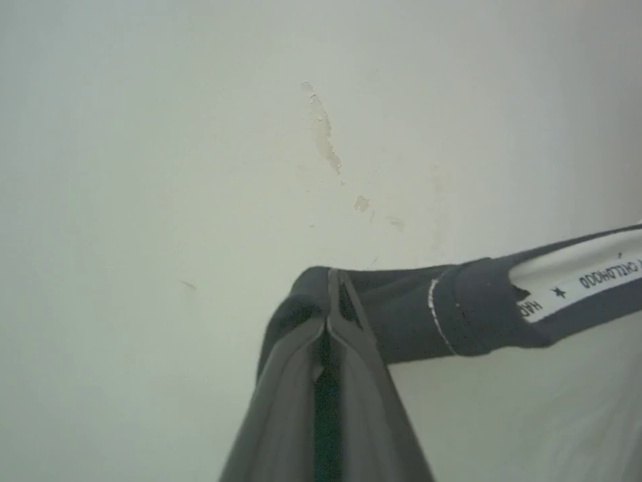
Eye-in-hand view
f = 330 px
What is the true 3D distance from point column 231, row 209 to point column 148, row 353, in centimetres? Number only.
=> 14.5
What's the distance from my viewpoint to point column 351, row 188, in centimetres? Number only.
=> 33.7
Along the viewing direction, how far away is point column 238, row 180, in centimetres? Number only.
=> 31.2
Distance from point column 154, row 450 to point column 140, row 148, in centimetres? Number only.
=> 26.9
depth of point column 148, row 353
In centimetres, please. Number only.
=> 29.3
